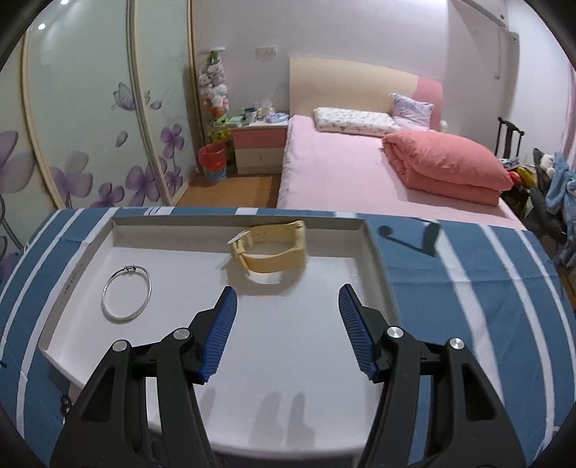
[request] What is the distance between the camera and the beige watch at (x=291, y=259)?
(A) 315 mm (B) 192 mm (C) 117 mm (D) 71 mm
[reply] (B)
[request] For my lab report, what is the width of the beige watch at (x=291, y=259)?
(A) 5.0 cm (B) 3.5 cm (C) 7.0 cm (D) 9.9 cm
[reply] (C)
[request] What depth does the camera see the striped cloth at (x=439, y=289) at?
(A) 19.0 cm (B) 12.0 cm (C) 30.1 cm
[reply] (A)
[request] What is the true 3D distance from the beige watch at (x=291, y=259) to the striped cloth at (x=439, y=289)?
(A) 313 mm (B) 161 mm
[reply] (B)
